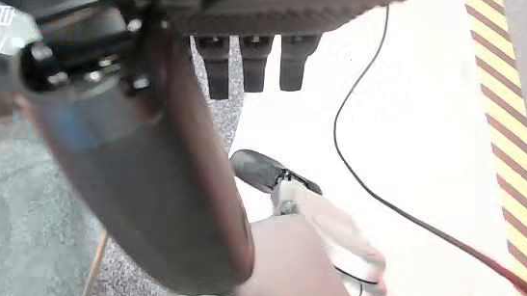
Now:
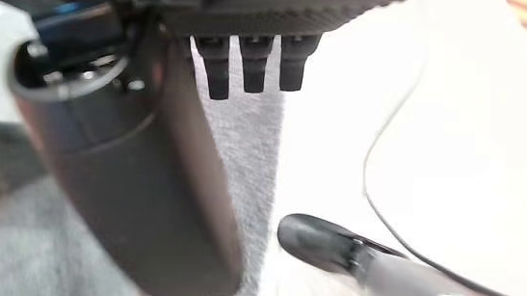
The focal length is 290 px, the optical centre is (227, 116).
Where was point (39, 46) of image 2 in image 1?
on the gripper
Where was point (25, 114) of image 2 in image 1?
on the gripper
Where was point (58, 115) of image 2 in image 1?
on the gripper
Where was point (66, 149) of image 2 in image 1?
on the gripper
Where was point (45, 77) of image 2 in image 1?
on the gripper
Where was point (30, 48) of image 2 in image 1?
on the gripper
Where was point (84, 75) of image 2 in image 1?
on the gripper
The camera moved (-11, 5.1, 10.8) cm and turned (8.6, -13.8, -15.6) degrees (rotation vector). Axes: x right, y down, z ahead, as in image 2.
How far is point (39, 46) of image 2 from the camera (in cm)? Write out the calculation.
Match in image 1: it moves with the camera, so can't triangulate
Depth ~ 5.4 cm
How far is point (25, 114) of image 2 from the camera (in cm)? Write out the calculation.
Match in image 1: it moves with the camera, so can't triangulate
Depth ~ 5.2 cm
